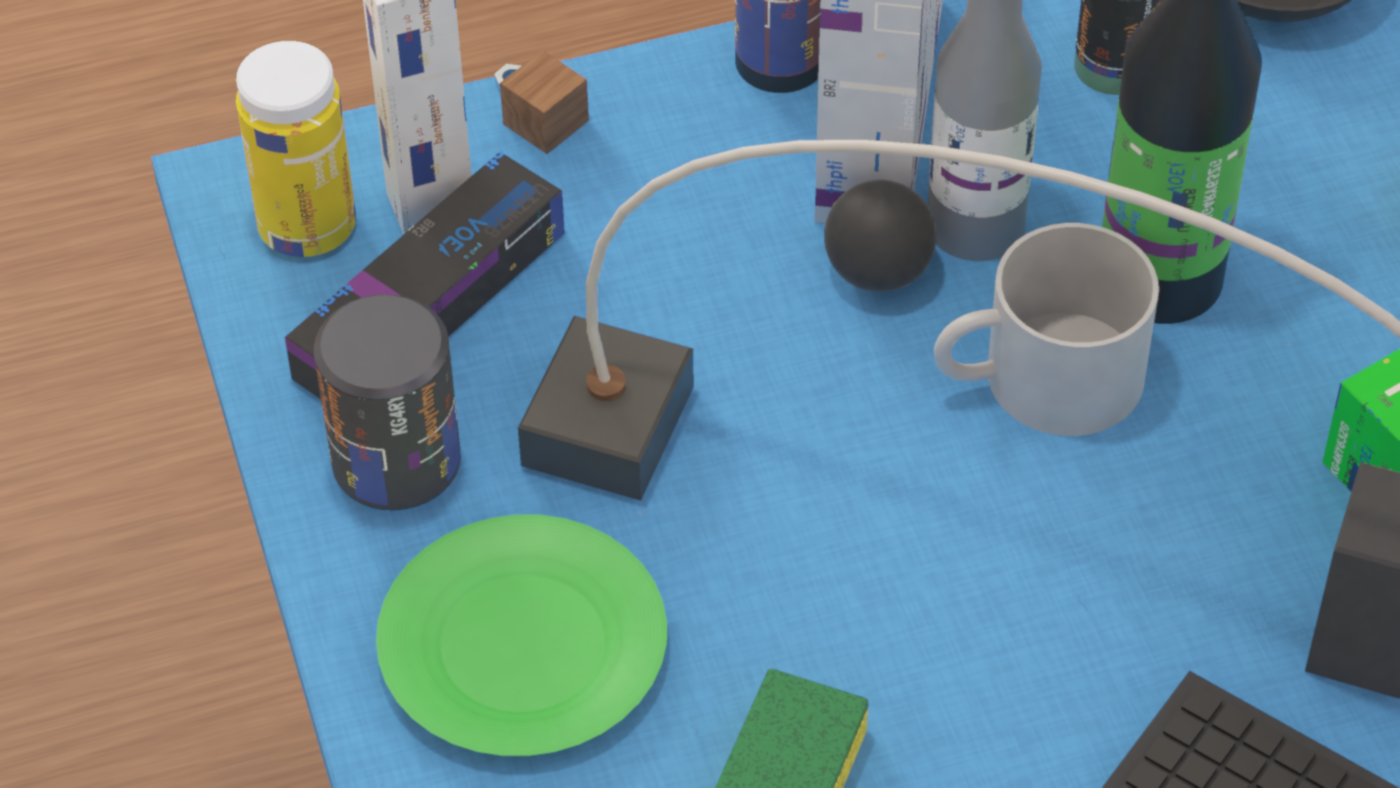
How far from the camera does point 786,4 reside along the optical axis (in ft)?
6.68

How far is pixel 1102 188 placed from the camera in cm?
164.6

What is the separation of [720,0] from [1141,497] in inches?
56.94

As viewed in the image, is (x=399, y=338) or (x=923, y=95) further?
(x=923, y=95)

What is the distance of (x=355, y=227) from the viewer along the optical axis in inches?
79.94

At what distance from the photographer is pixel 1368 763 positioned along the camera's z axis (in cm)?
178.9

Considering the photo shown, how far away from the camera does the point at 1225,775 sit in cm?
176.6

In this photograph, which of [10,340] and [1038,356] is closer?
[1038,356]

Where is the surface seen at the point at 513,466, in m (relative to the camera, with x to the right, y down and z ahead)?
(-0.107, 0.042, 1.917)

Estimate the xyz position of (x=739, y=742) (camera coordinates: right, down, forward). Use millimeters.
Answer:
(21, 184, 1765)

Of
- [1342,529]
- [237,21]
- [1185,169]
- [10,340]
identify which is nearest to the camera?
[1342,529]

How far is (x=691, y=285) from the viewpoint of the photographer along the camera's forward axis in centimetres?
200.0

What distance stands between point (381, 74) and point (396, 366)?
0.657 feet

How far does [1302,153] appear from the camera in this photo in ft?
6.76

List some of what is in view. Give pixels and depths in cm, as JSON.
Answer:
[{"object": "plate", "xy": [521, 635], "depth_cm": 184.0}, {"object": "box", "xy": [451, 254], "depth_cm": 196.3}]

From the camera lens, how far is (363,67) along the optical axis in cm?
320.6

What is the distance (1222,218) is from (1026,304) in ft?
0.41

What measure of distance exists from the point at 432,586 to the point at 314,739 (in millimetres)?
917
